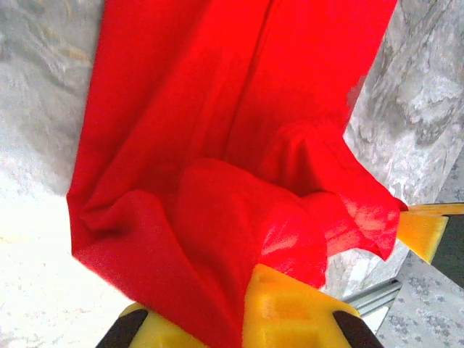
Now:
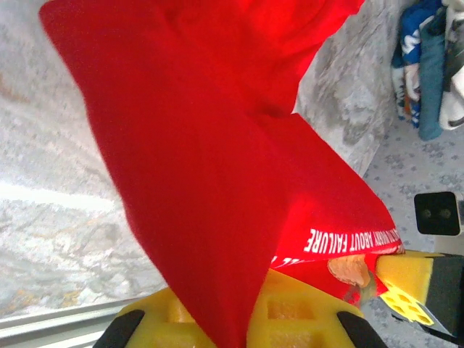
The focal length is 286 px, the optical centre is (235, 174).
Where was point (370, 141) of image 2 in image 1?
[455, 132]
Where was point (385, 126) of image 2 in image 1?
out of view
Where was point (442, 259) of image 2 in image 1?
moved
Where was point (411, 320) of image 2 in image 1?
out of view
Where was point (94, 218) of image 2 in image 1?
hidden
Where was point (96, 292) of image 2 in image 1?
out of view
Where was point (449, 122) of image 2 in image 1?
out of view
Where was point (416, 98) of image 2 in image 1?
out of view
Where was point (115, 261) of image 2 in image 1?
hidden
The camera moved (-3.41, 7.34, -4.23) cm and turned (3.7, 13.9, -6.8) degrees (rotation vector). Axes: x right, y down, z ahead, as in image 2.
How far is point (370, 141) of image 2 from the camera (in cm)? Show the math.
In image 1: (455, 132)
Lens distortion: small
Without the rotation = (455, 132) rotated by (-3.7, -13.9, 6.8) degrees = (362, 174)
Disparity in y = 174 − 141 = 33 px
Pixels from centre = 174 − 174 = 0 px
Depth = (focal length × move down − pixels from centre × move ahead) ÷ disparity = (286 × 7.34 − 0 × (-4.23)) ÷ 33 = (2099.24 − 0) ÷ 33 = 2099.24 ÷ 33 = 63.6 cm
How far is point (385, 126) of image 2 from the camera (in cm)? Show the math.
In image 1: out of view, so can't triangulate
Estimated depth ≈ 65.9 cm
